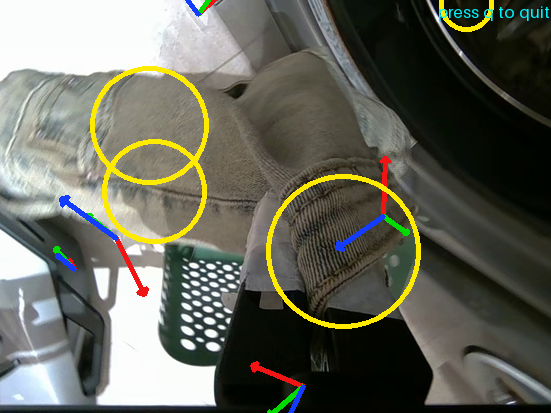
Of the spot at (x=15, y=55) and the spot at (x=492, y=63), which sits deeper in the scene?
the spot at (x=15, y=55)

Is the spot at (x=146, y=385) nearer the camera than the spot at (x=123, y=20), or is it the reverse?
the spot at (x=123, y=20)

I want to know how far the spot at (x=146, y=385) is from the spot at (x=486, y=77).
951 millimeters

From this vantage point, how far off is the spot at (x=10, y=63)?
611 millimeters

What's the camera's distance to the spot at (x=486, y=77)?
431 millimeters

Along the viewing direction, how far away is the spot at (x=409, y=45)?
424 millimeters

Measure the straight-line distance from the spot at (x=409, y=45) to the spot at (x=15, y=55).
619 millimeters

